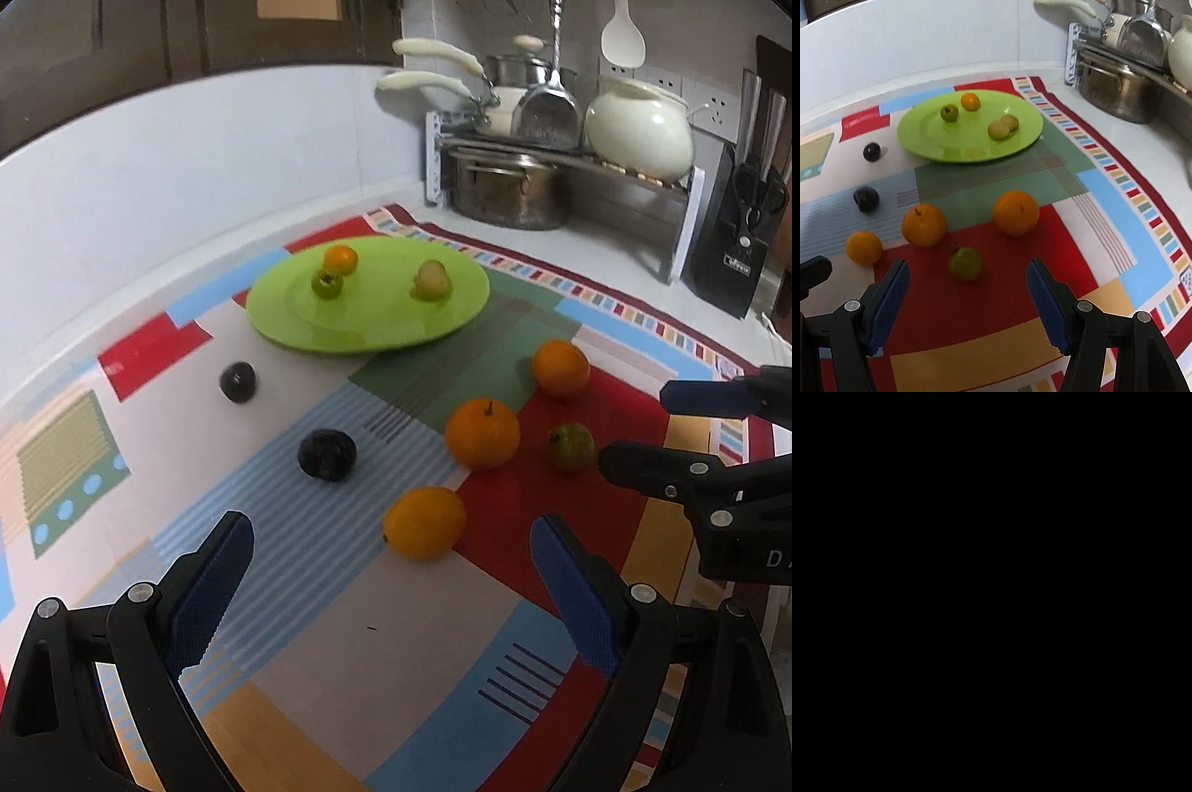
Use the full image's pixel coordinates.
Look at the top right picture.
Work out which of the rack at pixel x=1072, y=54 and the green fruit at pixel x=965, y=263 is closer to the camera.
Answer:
Going with the green fruit.
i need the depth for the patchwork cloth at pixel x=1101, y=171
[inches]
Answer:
Roughly 9.7 inches.
